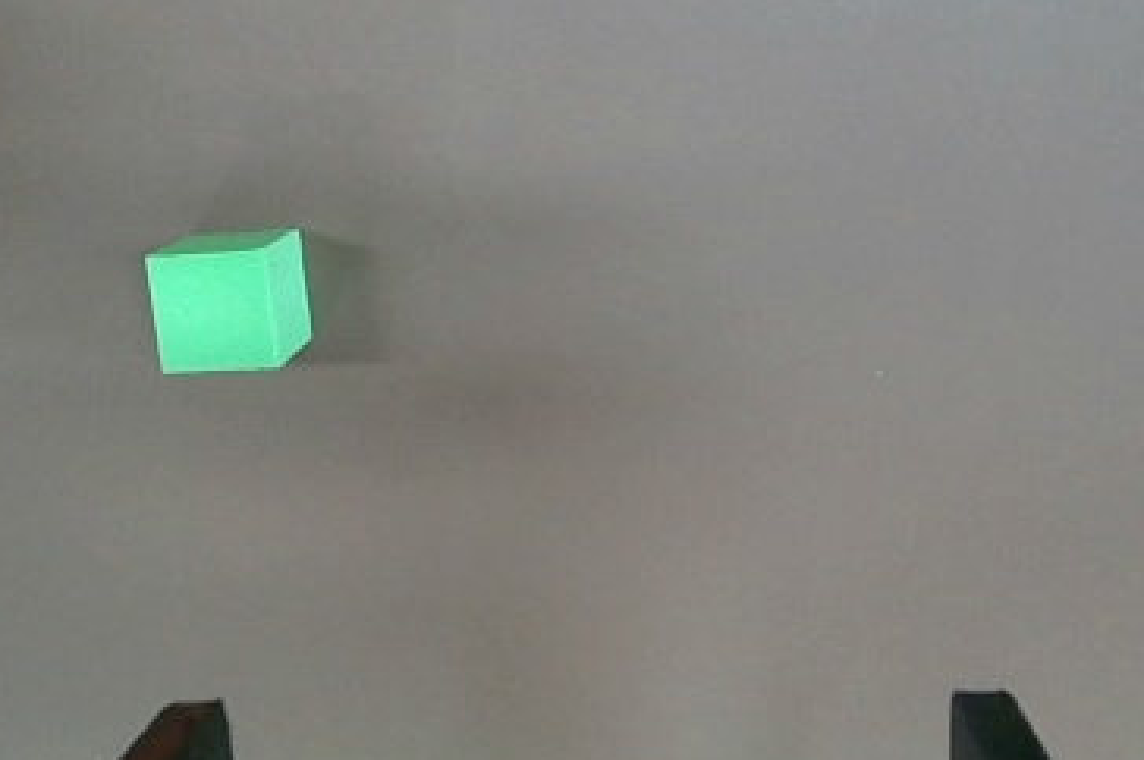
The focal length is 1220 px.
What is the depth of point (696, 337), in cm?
66.7
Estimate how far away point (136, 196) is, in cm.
64.9
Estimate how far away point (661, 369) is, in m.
0.671
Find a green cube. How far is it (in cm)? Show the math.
Location: (231, 293)
Edges: (154, 311), (307, 294)
Span in pixels = sqrt((307 - 154)**2 + (311 - 294)**2) = 154 px
True span ~ 7.6 cm
Depth = focal length * true span / span in pixels = 1220 * 7.6 / 154 = 60.2 cm
